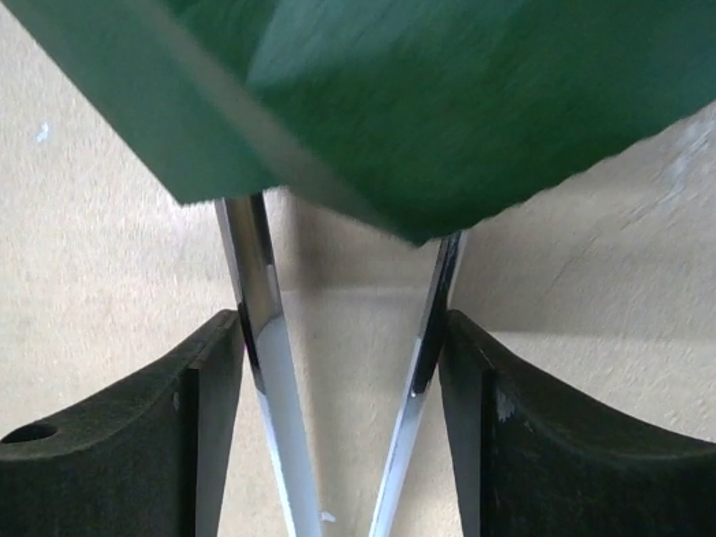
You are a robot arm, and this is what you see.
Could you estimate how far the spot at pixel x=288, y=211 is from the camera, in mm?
146 mm
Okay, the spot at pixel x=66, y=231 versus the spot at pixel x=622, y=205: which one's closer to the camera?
the spot at pixel x=622, y=205
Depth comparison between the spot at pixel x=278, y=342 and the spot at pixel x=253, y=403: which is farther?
the spot at pixel x=253, y=403
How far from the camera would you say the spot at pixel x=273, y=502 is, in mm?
210 mm
